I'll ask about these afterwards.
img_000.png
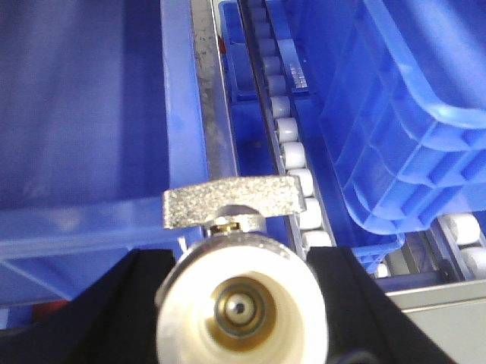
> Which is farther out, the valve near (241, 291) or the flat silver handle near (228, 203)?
the flat silver handle
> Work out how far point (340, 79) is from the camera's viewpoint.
around 365 mm
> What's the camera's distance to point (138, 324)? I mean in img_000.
around 82 mm
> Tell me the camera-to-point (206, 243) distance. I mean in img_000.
around 88 mm
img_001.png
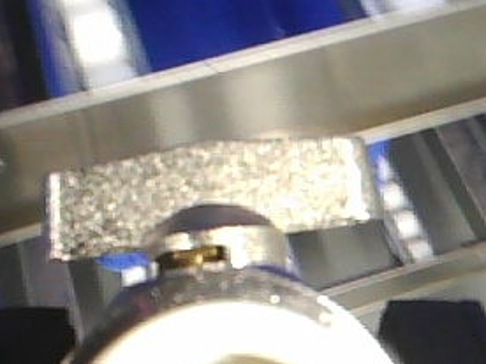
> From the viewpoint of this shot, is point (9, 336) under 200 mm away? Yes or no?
yes
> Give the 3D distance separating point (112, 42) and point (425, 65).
around 145 mm
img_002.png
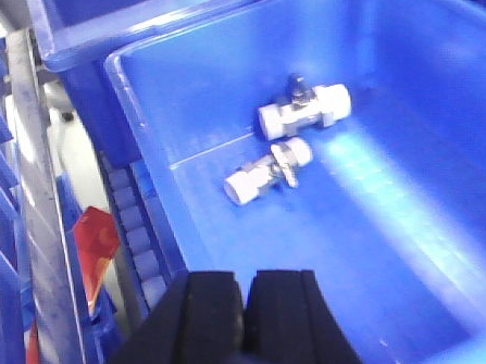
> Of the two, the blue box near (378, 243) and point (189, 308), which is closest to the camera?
point (189, 308)
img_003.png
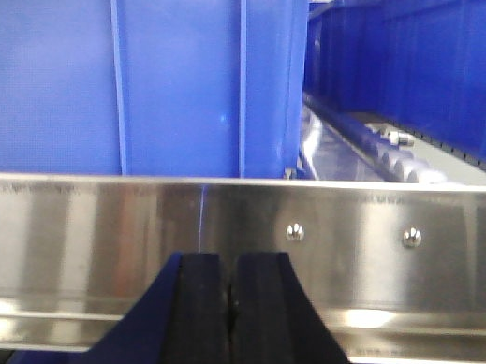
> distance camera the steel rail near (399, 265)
around 242 mm
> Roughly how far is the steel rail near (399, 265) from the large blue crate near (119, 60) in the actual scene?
around 176 mm
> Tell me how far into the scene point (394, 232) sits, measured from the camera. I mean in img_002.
around 489 mm
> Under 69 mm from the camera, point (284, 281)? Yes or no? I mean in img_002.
no
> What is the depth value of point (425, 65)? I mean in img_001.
around 405 mm
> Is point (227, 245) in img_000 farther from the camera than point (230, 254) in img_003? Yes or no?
no
